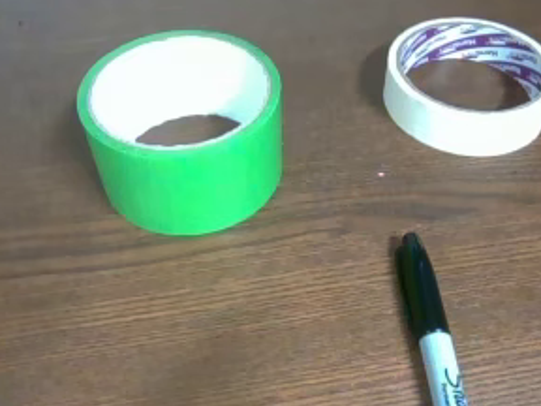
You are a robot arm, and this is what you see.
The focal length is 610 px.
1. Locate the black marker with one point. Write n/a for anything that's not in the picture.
(442, 371)
